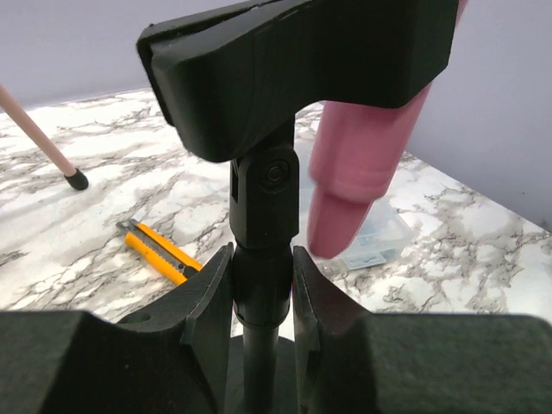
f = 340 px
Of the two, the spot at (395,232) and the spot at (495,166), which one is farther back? the spot at (495,166)
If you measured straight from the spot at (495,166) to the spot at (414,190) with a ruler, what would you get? around 15.4cm
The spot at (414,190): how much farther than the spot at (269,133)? around 41.6cm
